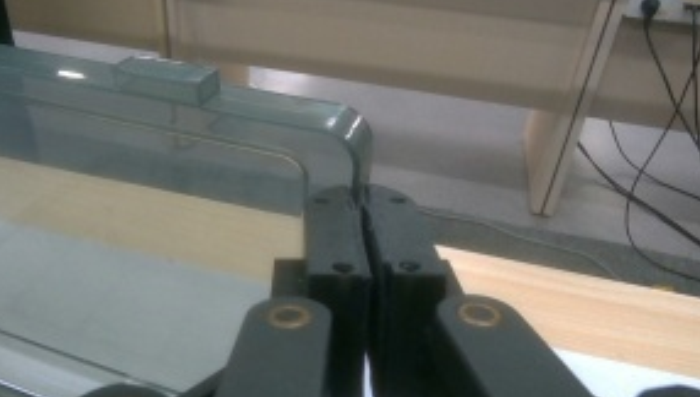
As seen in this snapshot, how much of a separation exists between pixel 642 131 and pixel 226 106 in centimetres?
235.0

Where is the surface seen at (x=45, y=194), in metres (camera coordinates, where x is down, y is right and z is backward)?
(-0.001, -0.095, -0.158)

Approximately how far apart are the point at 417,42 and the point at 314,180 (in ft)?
4.69

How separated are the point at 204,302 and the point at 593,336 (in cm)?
25.2

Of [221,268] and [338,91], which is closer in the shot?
[221,268]

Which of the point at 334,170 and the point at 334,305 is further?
the point at 334,170

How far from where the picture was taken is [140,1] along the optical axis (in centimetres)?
151.5

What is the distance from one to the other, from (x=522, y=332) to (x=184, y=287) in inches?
4.72

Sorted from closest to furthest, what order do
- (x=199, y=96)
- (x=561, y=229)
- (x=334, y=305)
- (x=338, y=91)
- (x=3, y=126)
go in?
(x=334, y=305)
(x=199, y=96)
(x=3, y=126)
(x=561, y=229)
(x=338, y=91)

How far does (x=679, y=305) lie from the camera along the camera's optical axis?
35.5 centimetres

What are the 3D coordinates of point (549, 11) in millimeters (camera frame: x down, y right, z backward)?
(-468, 494, -1359)

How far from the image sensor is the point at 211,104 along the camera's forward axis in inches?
4.23

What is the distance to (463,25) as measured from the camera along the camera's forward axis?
1.42m

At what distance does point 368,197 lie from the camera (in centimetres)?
10.4

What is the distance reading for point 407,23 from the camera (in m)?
1.44

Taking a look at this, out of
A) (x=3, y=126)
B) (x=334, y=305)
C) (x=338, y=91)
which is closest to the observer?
(x=334, y=305)

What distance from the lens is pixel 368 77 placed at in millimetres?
1549

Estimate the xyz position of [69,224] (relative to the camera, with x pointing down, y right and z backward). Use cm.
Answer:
(0.8, -8.9, -16.2)

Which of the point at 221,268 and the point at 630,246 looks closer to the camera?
the point at 221,268

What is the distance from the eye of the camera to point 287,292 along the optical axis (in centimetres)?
7.9

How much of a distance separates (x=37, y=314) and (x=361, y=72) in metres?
1.42

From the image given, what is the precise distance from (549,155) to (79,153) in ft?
5.18

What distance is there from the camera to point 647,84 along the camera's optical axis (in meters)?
1.38
